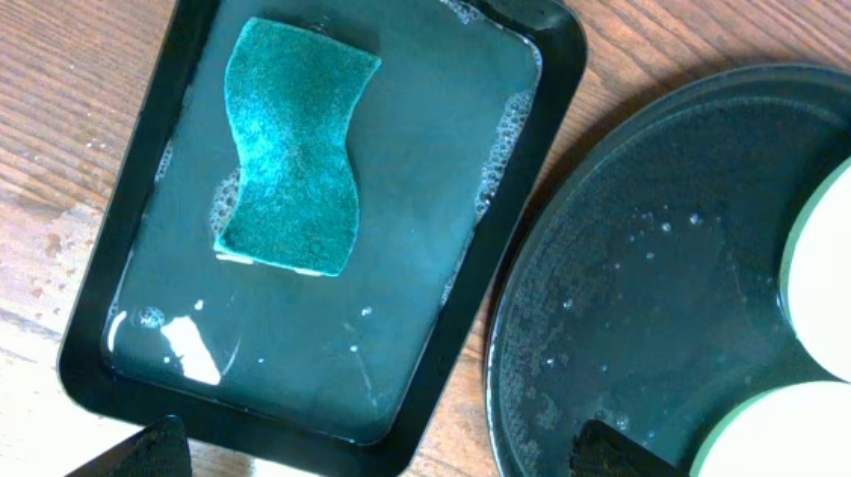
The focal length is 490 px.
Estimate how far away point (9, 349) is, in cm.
26.2
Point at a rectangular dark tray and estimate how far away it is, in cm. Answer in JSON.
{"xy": [121, 397], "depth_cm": 25.5}
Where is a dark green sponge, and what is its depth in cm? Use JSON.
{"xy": [298, 76], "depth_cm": 23.9}
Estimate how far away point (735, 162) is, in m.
0.307
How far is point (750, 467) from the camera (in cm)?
34.7
